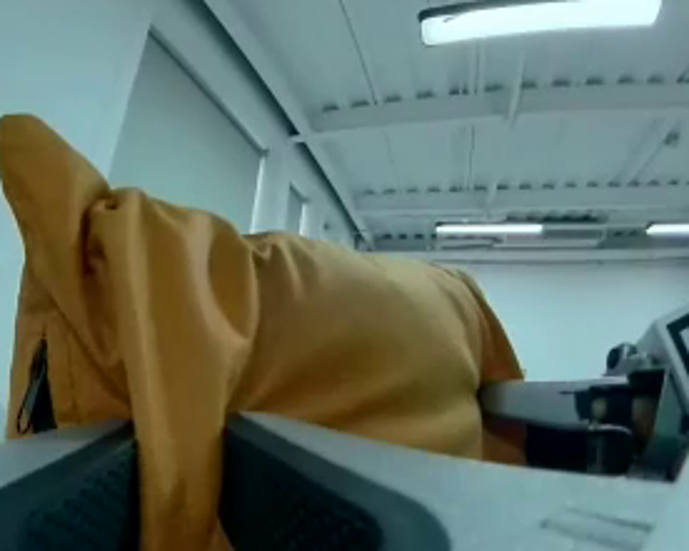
Between pixel (448, 155) and pixel (390, 58), the nearer to the camera turns out to be pixel (390, 58).
For pixel (345, 230) versus pixel (293, 88), closer to the camera is pixel (293, 88).
From the viewpoint of this photo, pixel (340, 18) is 1.99 m away.
Along the camera's viewing axis, pixel (315, 125) is 2.97 m out.
The z-distance from the camera to pixel (156, 76) is 1.55 m.
